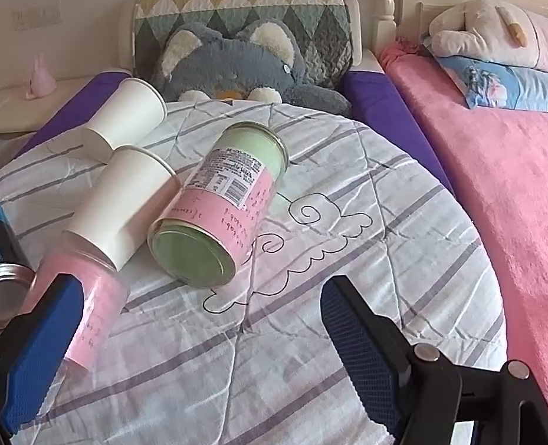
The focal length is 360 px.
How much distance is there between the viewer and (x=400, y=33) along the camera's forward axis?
3.535 feet

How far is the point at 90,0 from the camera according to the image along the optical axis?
3.335ft

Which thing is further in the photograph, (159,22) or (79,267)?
(159,22)

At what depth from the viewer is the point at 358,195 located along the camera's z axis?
338 millimetres

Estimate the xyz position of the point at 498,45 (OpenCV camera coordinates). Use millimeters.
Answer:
(705, -488, 844)

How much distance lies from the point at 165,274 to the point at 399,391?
0.23 m

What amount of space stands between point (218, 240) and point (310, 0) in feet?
3.23

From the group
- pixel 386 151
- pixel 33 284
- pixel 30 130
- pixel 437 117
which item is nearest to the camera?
pixel 33 284

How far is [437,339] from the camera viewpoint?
22.5 centimetres

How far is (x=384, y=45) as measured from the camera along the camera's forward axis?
1088 millimetres

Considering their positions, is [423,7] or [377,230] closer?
[377,230]

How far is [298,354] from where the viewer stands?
222 mm

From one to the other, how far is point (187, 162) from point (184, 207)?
6.29 inches

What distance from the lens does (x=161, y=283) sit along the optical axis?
263 millimetres

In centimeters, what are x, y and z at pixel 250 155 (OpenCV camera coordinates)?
(-1.7, -5.1, 27.9)

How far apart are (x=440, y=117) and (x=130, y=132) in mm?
713

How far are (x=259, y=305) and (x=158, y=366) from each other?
80 mm

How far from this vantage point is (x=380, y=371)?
8.1cm

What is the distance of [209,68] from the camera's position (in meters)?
0.88

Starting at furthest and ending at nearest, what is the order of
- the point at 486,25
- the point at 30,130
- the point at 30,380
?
1. the point at 30,130
2. the point at 486,25
3. the point at 30,380

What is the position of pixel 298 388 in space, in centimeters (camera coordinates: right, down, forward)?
(1.9, 10.0, 20.4)

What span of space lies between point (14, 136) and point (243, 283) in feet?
3.81

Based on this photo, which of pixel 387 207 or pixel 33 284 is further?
pixel 387 207
